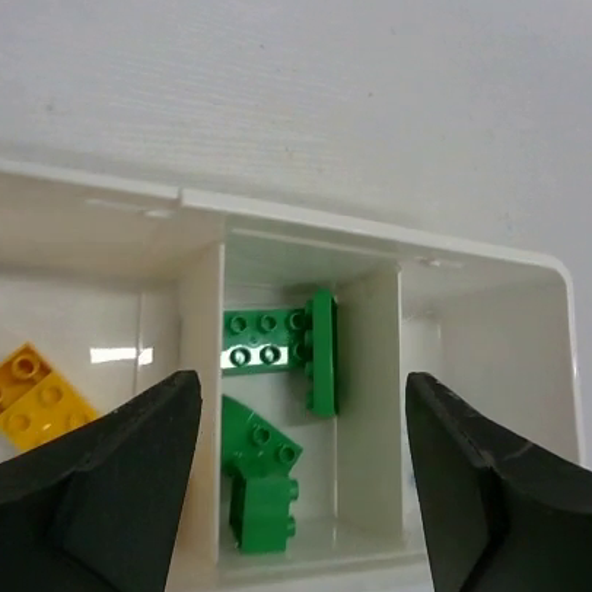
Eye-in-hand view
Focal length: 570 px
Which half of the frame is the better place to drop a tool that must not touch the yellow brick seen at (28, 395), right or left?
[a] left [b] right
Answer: [b]
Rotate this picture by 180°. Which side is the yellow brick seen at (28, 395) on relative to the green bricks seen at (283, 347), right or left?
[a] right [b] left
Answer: [a]
